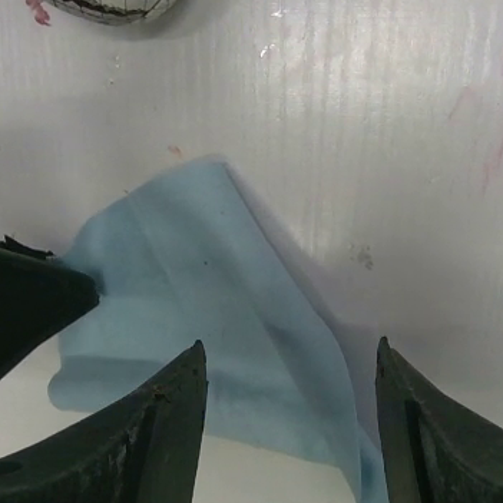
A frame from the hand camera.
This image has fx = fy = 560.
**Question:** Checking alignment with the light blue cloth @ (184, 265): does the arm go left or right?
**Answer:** Left.

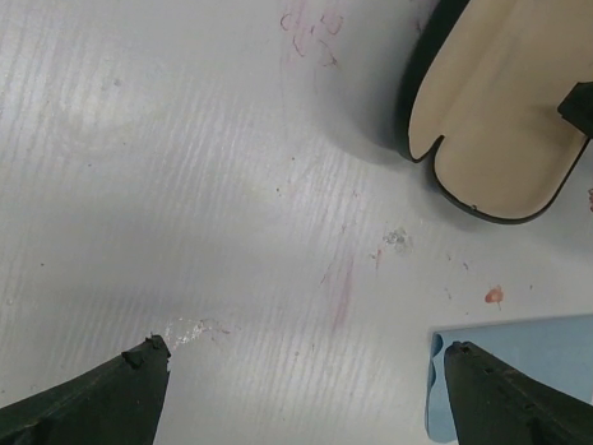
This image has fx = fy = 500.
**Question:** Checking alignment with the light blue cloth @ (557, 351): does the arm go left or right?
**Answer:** Right.

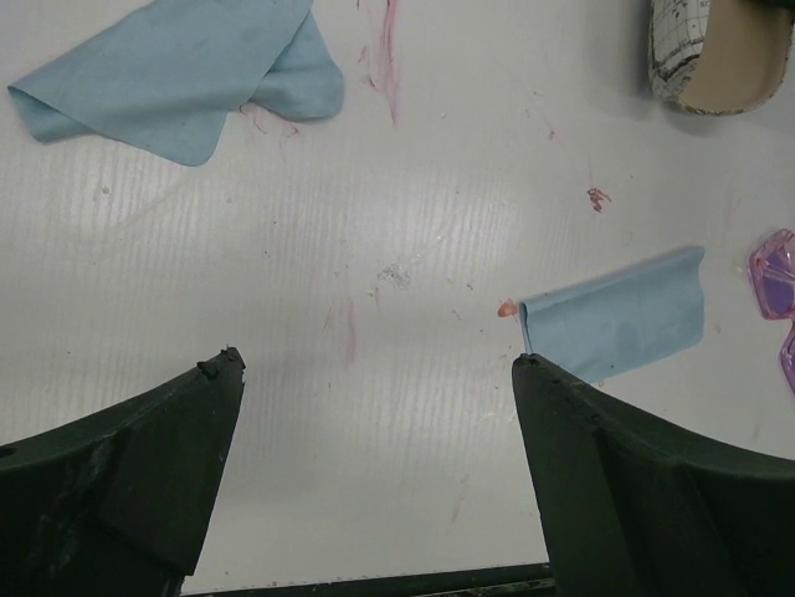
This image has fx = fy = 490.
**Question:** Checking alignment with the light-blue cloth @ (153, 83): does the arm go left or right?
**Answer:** Left.

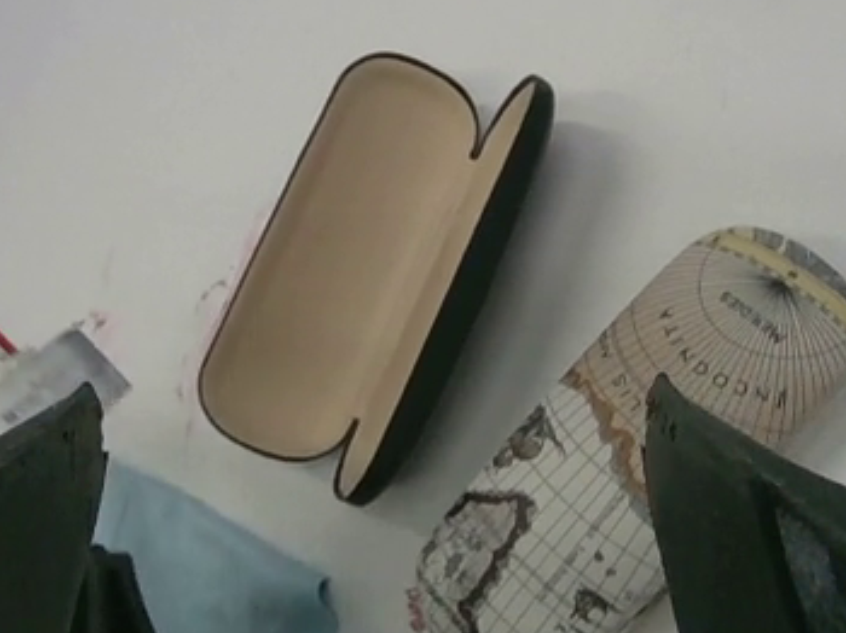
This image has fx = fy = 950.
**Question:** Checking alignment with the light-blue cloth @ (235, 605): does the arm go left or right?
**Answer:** Left.

